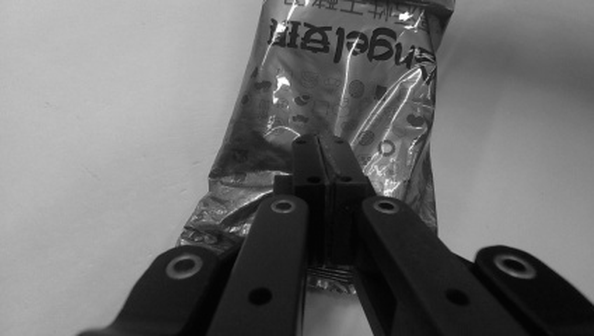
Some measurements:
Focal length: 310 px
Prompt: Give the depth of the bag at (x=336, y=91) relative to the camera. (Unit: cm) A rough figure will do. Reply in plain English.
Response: I'd say 12 centimeters.

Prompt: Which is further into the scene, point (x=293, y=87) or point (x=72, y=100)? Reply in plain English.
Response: The more distant is point (x=72, y=100).

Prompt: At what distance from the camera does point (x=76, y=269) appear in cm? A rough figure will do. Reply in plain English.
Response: 10 centimeters.

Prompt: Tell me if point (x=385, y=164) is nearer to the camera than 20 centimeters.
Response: Yes.

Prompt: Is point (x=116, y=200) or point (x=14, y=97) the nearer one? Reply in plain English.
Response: That would be point (x=116, y=200).

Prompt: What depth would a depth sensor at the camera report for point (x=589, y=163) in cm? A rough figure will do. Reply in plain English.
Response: 16 centimeters from the camera.

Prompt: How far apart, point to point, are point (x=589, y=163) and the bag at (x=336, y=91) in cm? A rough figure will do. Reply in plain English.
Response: approx 14 centimeters

